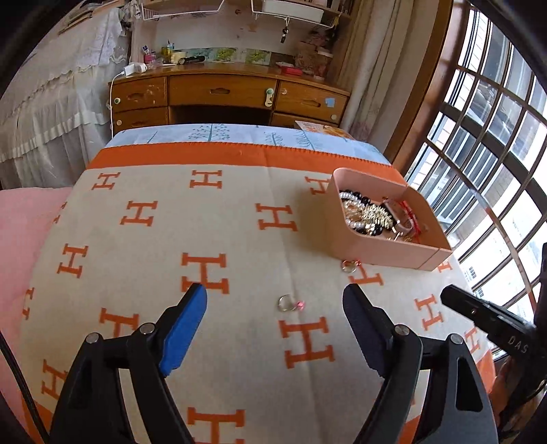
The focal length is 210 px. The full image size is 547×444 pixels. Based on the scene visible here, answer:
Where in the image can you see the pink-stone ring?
(290, 304)

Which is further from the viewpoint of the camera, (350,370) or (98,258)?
(98,258)

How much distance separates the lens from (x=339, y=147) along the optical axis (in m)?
0.443

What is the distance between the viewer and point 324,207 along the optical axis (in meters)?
0.285

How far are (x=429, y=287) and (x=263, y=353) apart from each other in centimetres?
23.9

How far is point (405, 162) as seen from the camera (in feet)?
2.534

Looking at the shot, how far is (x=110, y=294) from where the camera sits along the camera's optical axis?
15.6 cm

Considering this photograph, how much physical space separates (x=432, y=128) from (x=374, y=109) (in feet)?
1.002

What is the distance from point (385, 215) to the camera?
0.266 meters

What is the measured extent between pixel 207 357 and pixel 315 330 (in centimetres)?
9.9

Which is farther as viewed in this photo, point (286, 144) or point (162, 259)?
point (286, 144)

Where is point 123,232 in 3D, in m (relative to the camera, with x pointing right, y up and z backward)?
(-0.176, -0.001, -0.204)

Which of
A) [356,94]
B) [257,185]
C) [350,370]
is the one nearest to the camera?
[350,370]

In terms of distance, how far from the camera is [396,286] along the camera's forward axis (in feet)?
0.723

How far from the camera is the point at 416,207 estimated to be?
11.55 inches

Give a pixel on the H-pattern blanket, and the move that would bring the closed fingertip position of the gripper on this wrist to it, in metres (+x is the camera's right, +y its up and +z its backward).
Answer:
[137, 259], offset (-0.142, 0.005, -0.057)

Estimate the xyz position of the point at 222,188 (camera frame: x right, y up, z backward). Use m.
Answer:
(-0.069, 0.060, -0.278)

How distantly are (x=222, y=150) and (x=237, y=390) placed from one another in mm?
345

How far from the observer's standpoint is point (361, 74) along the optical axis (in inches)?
27.44
